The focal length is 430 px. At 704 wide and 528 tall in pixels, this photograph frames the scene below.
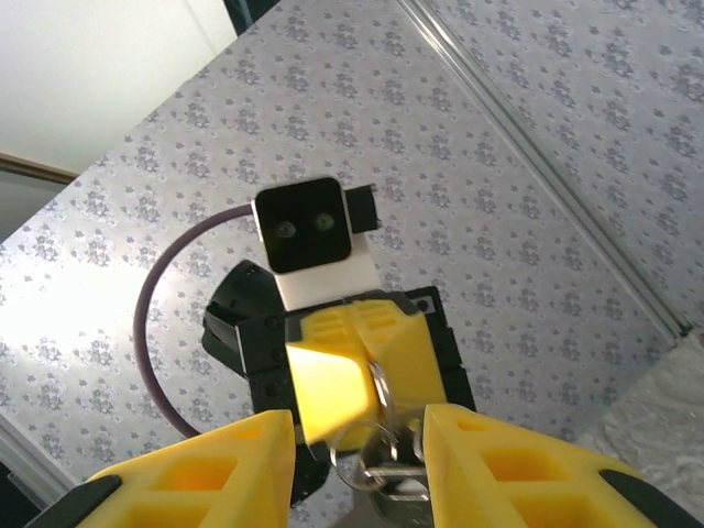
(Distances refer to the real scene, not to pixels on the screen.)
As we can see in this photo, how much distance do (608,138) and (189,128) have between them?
67.8 centimetres

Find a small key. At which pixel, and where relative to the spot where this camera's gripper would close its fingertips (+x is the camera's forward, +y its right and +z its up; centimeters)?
(402, 492), offset (3.3, 1.3, -3.2)

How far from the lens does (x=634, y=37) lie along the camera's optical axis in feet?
1.60

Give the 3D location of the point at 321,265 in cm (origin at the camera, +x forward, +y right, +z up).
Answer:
(20.9, -1.5, -0.1)

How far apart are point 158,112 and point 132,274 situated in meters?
0.29

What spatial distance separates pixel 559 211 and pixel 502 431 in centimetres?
82.8

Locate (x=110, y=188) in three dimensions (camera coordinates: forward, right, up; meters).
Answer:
(0.742, -0.423, 0.132)

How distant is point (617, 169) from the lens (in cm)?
66.4

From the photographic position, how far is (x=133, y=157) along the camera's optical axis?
2.440 ft

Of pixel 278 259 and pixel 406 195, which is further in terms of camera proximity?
pixel 406 195

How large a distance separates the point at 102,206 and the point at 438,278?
0.61 meters

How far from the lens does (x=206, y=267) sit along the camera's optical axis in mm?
760

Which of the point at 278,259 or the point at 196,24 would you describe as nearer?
the point at 278,259

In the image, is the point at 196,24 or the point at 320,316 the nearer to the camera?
the point at 320,316

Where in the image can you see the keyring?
(380, 391)

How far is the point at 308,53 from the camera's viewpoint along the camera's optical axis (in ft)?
2.50

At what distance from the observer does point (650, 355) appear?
834 mm

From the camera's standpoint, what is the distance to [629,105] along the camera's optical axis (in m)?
0.56

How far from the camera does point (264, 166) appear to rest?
2.506 ft
